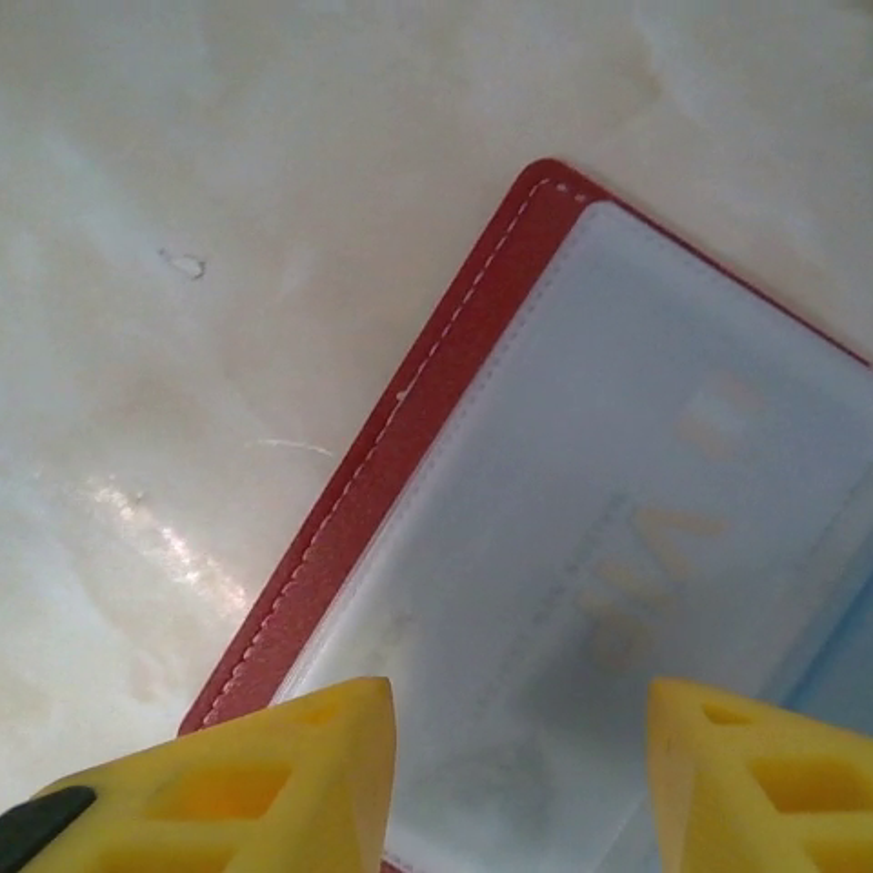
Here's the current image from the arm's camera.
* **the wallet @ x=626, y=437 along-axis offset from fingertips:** 2.3 centimetres
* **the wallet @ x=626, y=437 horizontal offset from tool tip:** Right: 1.5 centimetres
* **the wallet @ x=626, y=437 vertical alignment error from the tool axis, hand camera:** Up: 2.9 centimetres
